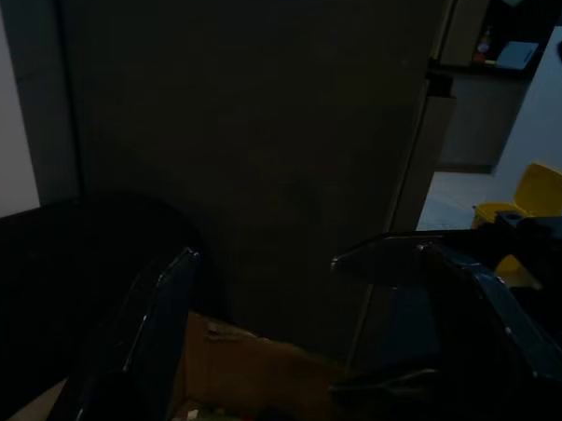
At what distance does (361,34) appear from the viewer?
1.530 ft

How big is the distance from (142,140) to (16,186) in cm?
15.9

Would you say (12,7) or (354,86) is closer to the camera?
(12,7)

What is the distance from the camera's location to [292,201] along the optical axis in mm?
560

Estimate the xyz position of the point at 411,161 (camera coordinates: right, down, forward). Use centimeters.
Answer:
(20.0, -7.6, 57.8)

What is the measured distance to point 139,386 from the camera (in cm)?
6.7

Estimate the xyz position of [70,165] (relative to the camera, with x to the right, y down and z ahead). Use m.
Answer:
(-0.265, -0.057, 0.472)

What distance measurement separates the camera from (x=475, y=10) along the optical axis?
0.492 m

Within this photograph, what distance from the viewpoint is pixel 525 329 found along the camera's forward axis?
0.070 metres

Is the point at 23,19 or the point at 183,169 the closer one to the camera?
the point at 23,19

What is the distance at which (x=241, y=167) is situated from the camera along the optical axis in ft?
1.715

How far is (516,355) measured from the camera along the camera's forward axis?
2.65 inches

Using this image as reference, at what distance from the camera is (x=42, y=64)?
0.386 m

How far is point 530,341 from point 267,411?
46.7 cm

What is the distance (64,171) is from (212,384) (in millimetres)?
329

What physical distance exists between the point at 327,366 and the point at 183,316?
37.7 centimetres

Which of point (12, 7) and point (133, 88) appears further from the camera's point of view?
point (133, 88)

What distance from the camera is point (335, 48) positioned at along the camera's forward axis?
1.537ft

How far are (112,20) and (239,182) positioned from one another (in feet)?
0.804

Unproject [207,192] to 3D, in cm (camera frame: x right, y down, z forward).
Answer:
(-10.3, -2.6, 53.3)

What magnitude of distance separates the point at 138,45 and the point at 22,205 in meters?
0.219
